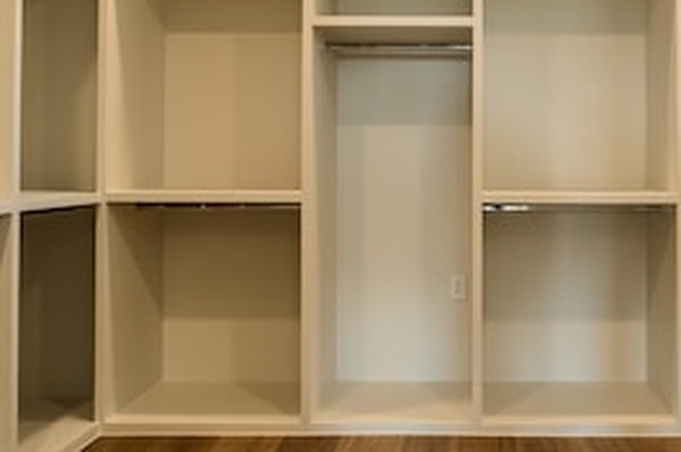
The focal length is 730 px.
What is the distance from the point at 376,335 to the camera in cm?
315

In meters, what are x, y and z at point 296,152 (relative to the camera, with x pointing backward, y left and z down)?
(-3.09, 0.17, -0.32)

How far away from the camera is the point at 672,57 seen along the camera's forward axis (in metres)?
2.47

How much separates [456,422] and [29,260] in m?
1.81

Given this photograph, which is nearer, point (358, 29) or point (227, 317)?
point (358, 29)

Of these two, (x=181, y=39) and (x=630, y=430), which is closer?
(x=630, y=430)

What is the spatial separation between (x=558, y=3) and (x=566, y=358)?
58.7 inches

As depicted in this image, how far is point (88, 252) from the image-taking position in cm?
318

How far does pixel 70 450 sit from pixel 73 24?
160 cm

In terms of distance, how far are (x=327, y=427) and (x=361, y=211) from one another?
856 mm

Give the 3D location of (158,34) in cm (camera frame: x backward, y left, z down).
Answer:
(-310, 74, -81)

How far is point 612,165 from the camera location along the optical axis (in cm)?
291

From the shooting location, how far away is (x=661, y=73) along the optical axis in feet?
8.56

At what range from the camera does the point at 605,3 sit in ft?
9.31

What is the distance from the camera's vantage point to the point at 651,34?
2.75m

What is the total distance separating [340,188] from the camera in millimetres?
3077

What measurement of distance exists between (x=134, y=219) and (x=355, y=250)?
872mm

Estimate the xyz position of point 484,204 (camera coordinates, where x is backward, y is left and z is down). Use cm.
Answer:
(-255, -52, -8)

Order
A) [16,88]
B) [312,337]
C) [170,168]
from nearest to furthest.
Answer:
1. [16,88]
2. [312,337]
3. [170,168]

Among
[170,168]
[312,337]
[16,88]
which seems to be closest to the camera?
[16,88]

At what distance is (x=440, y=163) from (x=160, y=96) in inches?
47.4

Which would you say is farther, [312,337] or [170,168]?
[170,168]

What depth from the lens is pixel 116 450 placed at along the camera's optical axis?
2762 mm
